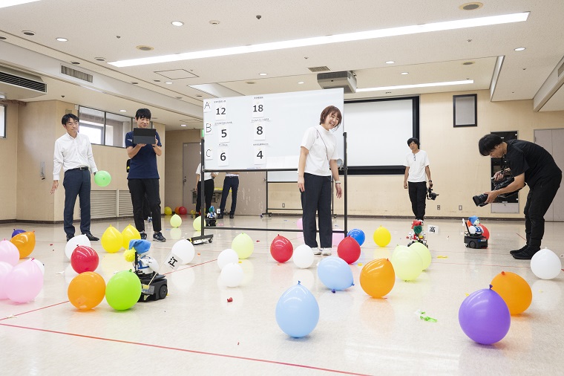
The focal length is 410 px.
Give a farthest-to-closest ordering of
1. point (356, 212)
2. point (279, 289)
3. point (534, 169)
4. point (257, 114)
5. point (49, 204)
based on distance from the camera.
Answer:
point (356, 212) > point (49, 204) > point (257, 114) > point (534, 169) > point (279, 289)

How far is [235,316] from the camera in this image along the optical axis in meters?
2.05

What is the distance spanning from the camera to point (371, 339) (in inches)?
67.4

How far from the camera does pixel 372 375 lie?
135cm

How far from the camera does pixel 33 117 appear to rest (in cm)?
914

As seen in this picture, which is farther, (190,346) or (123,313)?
(123,313)

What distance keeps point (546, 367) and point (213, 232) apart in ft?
18.2

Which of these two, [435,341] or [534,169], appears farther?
[534,169]

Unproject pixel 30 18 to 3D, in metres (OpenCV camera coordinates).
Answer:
(-3.22, -2.16, 5.22)

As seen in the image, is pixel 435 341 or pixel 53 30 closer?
pixel 435 341

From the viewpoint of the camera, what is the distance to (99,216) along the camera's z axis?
32.7 ft

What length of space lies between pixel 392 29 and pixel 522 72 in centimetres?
335

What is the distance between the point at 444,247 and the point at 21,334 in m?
4.34

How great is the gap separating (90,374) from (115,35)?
557 centimetres

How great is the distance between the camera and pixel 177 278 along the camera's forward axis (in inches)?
118

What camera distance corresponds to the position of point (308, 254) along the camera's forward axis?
10.8 feet

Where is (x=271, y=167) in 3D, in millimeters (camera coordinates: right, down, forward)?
(-126, -238, 4773)

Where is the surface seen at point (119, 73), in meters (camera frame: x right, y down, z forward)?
(-3.11, -2.19, 7.85)

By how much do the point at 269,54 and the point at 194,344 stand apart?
19.1ft

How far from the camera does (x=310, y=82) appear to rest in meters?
9.08

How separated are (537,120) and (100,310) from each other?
10462 mm

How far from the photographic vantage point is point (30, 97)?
769cm

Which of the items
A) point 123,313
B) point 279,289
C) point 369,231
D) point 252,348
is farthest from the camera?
point 369,231
